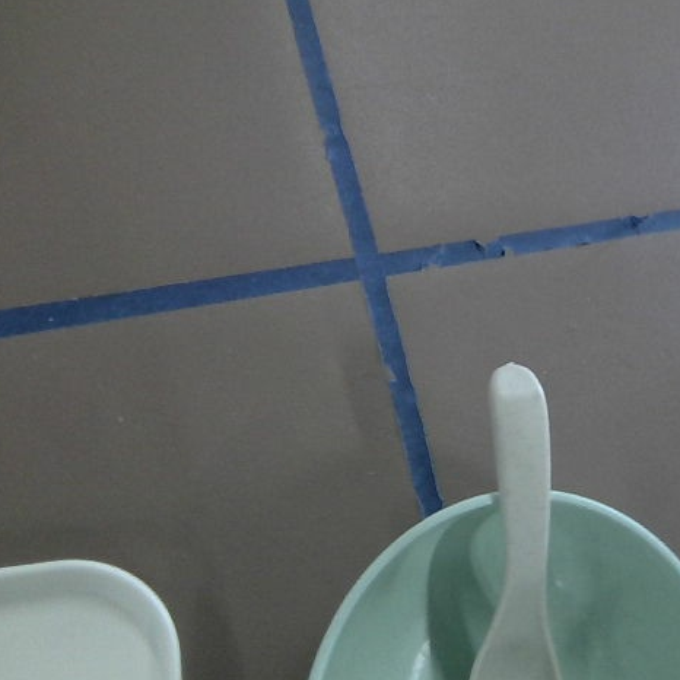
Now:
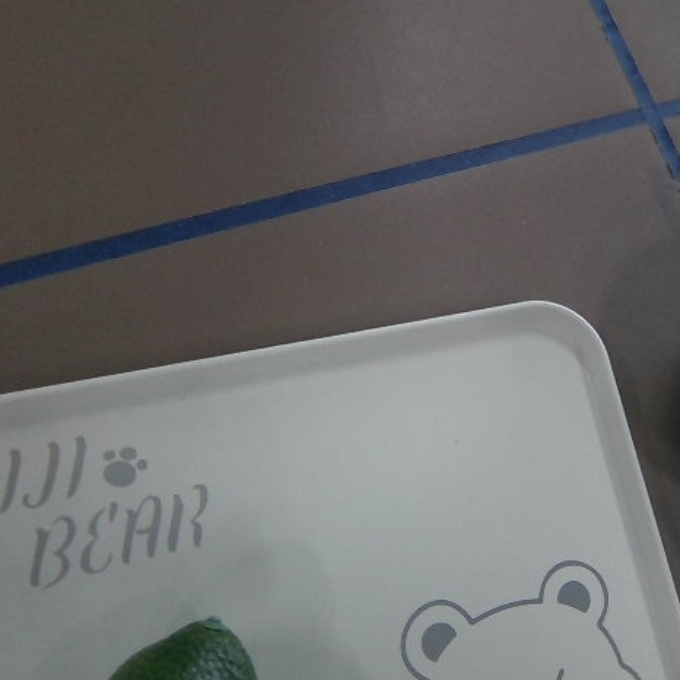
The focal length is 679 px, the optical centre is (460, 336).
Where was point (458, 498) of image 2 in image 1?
out of view
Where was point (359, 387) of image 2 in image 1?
out of view
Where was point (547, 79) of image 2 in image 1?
[220, 207]
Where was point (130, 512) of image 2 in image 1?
out of view
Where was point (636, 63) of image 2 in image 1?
[365, 195]
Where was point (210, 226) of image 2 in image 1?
out of view
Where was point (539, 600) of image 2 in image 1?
out of view
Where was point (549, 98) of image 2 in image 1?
[215, 234]
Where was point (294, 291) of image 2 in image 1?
out of view
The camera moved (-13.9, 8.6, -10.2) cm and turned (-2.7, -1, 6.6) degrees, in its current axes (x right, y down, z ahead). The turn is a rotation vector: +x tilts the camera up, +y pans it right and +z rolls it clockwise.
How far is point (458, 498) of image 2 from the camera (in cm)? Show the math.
Match in image 1: out of view, so can't triangulate
Depth by eye ≈ 29.3 cm
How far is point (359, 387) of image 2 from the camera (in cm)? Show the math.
Match in image 1: out of view, so can't triangulate
Depth by eye ≈ 29.5 cm
